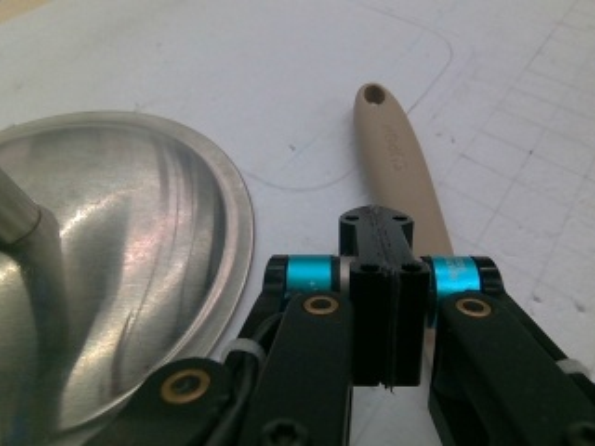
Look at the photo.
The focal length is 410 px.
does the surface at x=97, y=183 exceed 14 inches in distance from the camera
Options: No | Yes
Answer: No
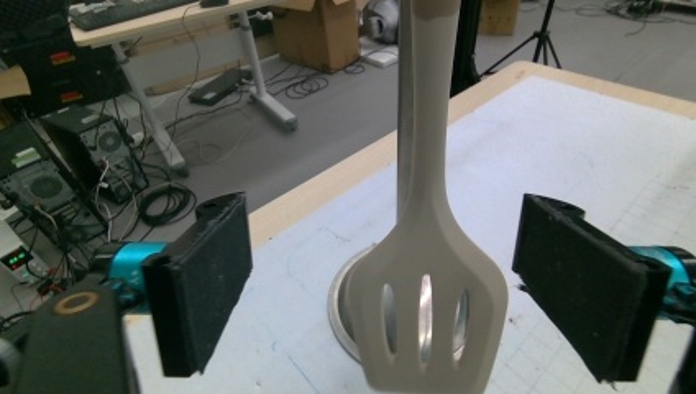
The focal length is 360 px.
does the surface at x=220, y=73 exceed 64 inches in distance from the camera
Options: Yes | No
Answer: Yes
